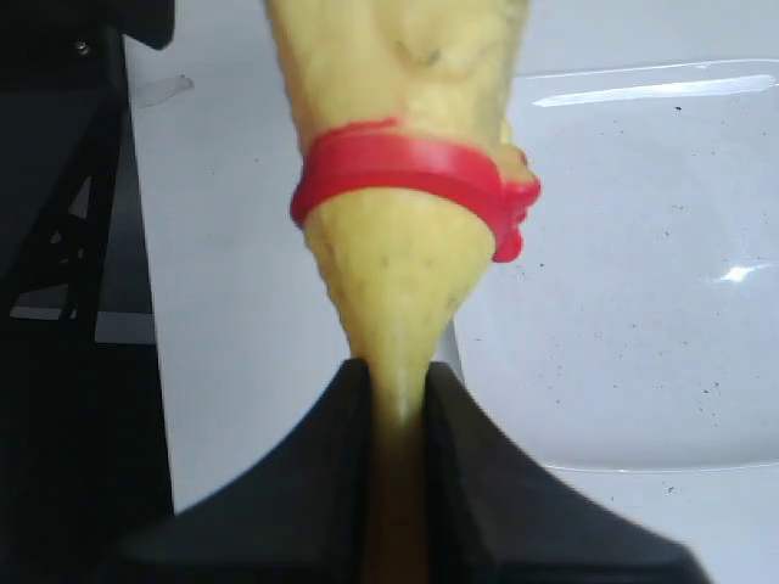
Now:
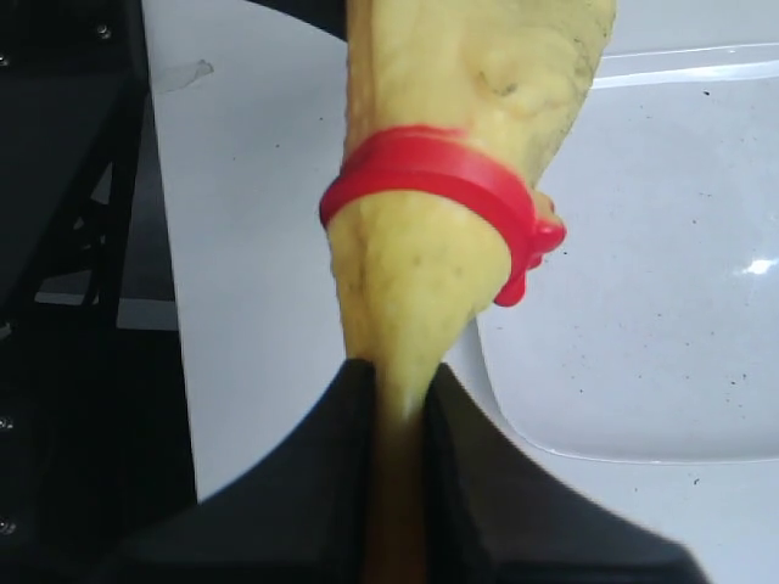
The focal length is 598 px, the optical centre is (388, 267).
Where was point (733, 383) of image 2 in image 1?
[705, 391]
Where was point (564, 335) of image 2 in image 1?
[540, 345]
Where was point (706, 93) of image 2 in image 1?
[678, 108]
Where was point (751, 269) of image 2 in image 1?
[728, 277]
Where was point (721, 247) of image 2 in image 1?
[693, 258]
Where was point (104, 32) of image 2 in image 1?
[82, 48]
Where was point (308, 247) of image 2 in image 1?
[286, 259]
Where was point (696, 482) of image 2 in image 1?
[671, 490]
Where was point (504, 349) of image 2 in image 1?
[482, 360]
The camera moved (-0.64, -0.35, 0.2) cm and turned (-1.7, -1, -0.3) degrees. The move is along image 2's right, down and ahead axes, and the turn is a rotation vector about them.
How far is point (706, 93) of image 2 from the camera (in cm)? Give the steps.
Match in image 1: (678, 108)
Lens distortion: small
With the camera's turn undone = (678, 108) rotated by (1.7, 1, 0.3) degrees = (694, 89)
Parallax in x = 694 - 706 = -12 px
Pixels from centre = 694 - 388 = 306 px
Depth = (focal length * move right - pixels from centre * move ahead) / parallax = (598 * (-0.64) - 306 * 0.2) / (-12) = (-382.72 - 61.2) / (-12) = -443.92 / (-12) = 37.0 cm
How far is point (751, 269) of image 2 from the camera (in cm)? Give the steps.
Match in image 1: (728, 277)
Lens distortion: small
With the camera's turn undone = (728, 277) rotated by (1.7, 1, 0.3) degrees = (742, 261)
Parallax in x = 742 - 751 = -9 px, too small to triangulate
Depth ≈ 32.5 cm
